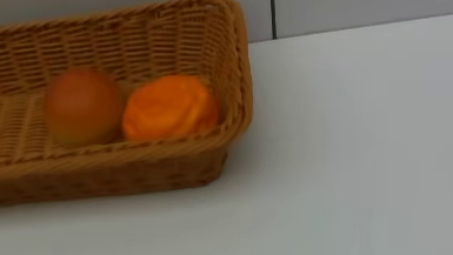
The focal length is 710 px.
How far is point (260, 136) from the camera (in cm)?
57.4
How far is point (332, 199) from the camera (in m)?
0.516
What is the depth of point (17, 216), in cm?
55.3
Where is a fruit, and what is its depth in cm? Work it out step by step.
Position in the image: (174, 106)
Edges: (124, 112), (215, 101)
Size in pixels = √((215 − 124)² + (112 − 101)²) = 92 px
True size ≈ 6.9 cm
Depth = focal length × true size / size in pixels = 710 × 6.9 / 92 = 53.2 cm
